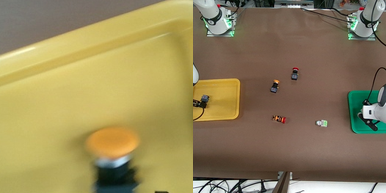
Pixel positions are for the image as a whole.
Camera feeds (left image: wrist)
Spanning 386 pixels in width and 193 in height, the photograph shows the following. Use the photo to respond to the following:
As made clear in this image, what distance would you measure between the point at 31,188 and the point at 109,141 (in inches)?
3.53

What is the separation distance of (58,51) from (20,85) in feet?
0.18

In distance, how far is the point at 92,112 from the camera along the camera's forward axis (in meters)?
0.24

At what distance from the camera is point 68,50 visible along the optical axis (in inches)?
7.65

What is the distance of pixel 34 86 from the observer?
23.1cm

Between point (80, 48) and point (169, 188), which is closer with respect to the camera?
point (80, 48)

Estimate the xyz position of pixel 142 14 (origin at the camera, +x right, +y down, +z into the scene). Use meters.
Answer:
(0.031, -0.055, 0.191)

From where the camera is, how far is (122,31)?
19.3 cm

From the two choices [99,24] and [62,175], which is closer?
[99,24]

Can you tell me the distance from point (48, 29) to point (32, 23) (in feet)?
0.04

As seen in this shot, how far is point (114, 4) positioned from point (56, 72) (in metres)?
0.07

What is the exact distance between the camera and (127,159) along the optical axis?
22.0 cm

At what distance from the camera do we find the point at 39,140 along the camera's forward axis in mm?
243

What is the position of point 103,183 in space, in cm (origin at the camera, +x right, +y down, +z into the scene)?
(0.5, 7.0, 22.8)

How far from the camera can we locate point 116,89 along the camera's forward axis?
0.23m

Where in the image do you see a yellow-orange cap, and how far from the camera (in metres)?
(113, 141), 0.222 metres

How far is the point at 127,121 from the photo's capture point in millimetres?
241

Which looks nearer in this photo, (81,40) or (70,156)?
(81,40)
